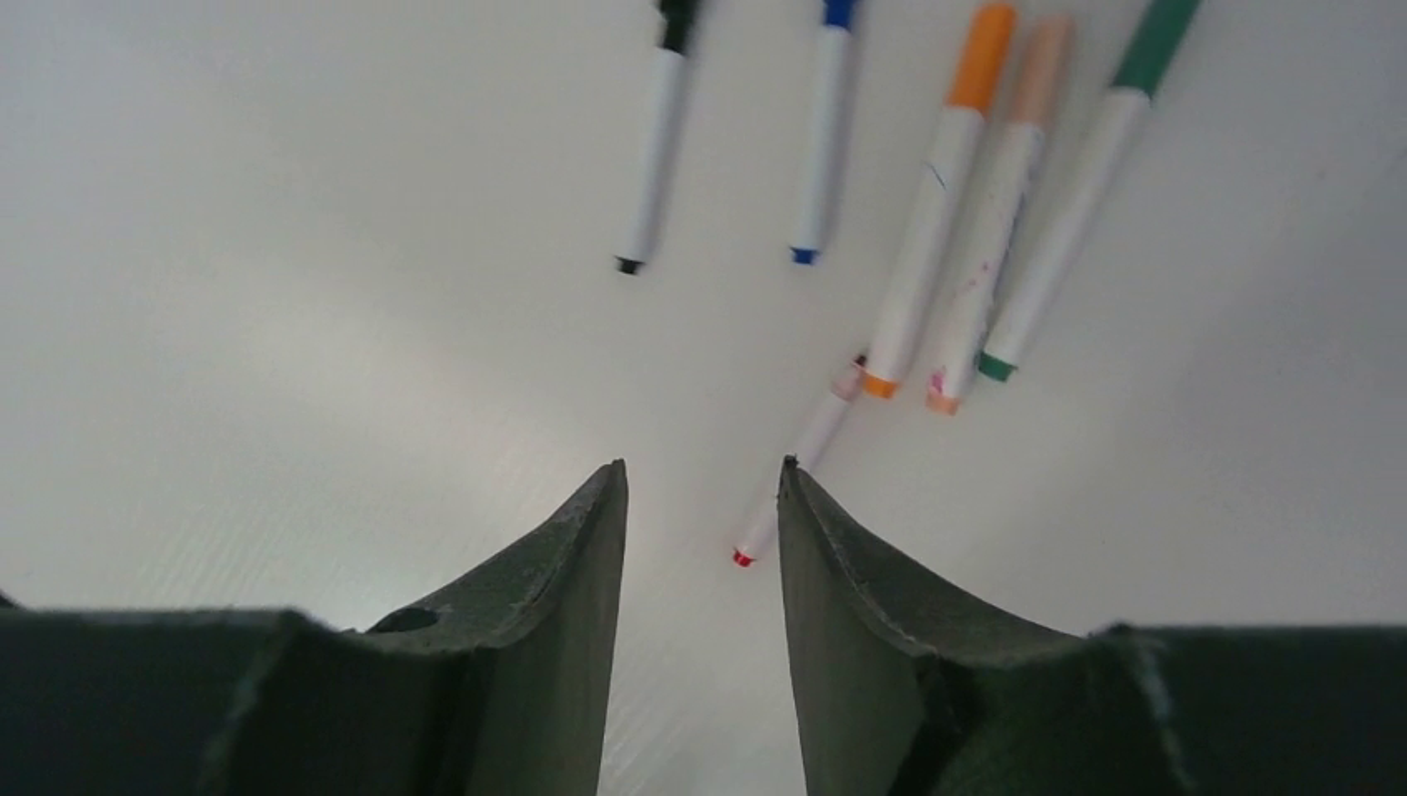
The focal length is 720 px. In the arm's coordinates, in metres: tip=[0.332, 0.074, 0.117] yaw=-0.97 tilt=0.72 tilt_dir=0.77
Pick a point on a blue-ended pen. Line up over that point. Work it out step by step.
Blue-ended pen: at (828, 111)
Going straight down, the gripper lands at: (747, 393)
Gap right in the picture ≈ 0.025 m
Gap up in the picture ≈ 0.091 m
Picture right, in the arm's axes = (cos(yaw), sin(yaw)) = (cos(-0.97), sin(-0.97)) = (0.565, -0.825)
Picture up, in the arm's axes = (-sin(yaw), cos(yaw)) = (0.825, 0.565)
Move = gap right × picture right + gap up × picture up = 0.025 × (0.565, -0.825) + 0.091 × (0.825, 0.565) = (0.089, 0.031) m
Target = tip + move = (0.332, 0.074) + (0.089, 0.031) = (0.421, 0.105) m
Distance to move = √(0.089² + 0.031²) = 0.094 m
Lined up already (within 0.02 m)? 0.094 ≥ 0.02, so no
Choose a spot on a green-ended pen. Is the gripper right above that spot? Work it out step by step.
Green-ended pen: at (1125, 106)
Going straight down, the gripper lands at: (747, 393)
Gap right in the picture ≈ 0.111 m
Gap up in the picture ≈ 0.090 m
Picture right, in the arm's axes = (cos(yaw), sin(yaw)) = (cos(-0.97), sin(-0.97)) = (0.565, -0.825)
Picture up, in the arm's axes = (-sin(yaw), cos(yaw)) = (0.825, 0.565)
Move = gap right × picture right + gap up × picture up = 0.111 × (0.565, -0.825) + 0.090 × (0.825, 0.565) = (0.137, -0.041) m
Target = tip + move = (0.332, 0.074) + (0.137, -0.041) = (0.469, 0.033) m
Distance to move = √(0.137² + (-0.041)²) = 0.143 m
Lined up (within 0.02 m)? 0.143 ≥ 0.02, so no
